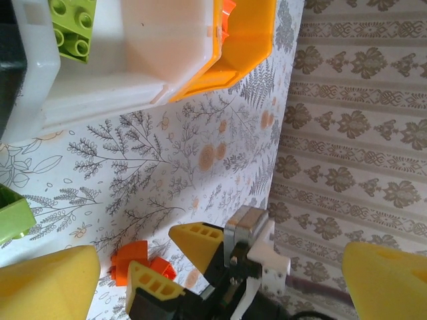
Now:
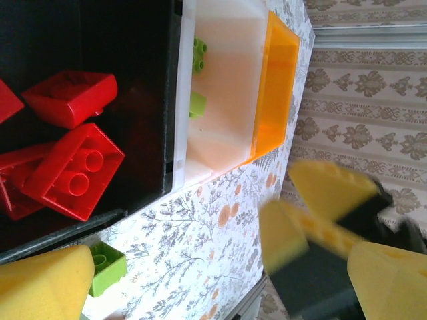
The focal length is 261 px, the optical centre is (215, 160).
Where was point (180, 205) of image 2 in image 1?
[136, 139]
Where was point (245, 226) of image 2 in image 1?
[238, 172]
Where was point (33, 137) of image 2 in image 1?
out of view
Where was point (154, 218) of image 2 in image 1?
[94, 154]
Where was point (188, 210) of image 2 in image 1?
[150, 147]
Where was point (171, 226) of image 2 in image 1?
[126, 166]
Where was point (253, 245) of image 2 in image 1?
[250, 193]
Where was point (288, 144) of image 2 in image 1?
[286, 78]
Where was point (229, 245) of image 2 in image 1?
[218, 193]
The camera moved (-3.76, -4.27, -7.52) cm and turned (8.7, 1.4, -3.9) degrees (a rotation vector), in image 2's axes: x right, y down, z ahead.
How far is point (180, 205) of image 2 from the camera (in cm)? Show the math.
In image 1: (136, 139)
Lens distortion: small
Without the rotation = (136, 139) rotated by (-8.7, -1.4, 3.9) degrees = (129, 173)
Shift in x = 129 - 180 = -51 px
Pixels from centre = 129 - 215 = -86 px
Depth = (focal length * move right - pixels from centre * move ahead) / shift = (261 * (-3.76) - (-86) * (-7.52)) / (-51) = (-981.36 - 646.72) / (-51) = -1628.08 / (-51) = 31.9 cm
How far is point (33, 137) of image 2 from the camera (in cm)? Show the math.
In image 1: out of view, so can't triangulate
Depth by eye ≈ 16.0 cm
